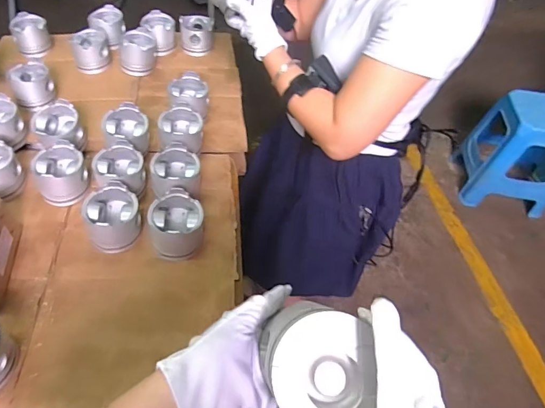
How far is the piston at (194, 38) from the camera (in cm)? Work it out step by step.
Endpoints: (196, 15), (196, 56)
Physical size ≈ 11.5 cm
Apparent size = 56 - 15 = 41 px
Focal length ≈ 390 px
Distance from the camera = focal length · physical size / apparent size = 390 · 11.5 / 41 = 109.4 cm
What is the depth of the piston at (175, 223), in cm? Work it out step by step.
Endpoints: (175, 188), (175, 259)
Physical size ≈ 12.5 cm
Apparent size = 259 - 188 = 71 px
Distance from the camera = focal length · physical size / apparent size = 390 · 12.5 / 71 = 68.7 cm
